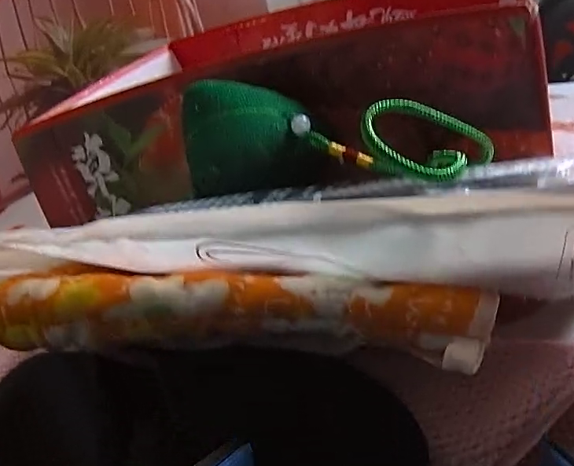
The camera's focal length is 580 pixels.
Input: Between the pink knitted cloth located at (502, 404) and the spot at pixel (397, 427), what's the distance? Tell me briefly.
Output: Close to 3.5 cm.
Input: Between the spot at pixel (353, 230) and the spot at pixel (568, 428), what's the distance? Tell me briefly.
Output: Close to 9.5 cm.
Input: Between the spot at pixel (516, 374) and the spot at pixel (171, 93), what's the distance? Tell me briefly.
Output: Close to 21.8 cm.
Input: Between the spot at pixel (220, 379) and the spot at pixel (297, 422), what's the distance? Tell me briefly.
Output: Close to 3.2 cm.
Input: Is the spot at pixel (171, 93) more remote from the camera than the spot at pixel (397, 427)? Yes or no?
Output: yes
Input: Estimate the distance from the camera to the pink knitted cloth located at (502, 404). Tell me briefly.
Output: Approximately 17.0 cm.
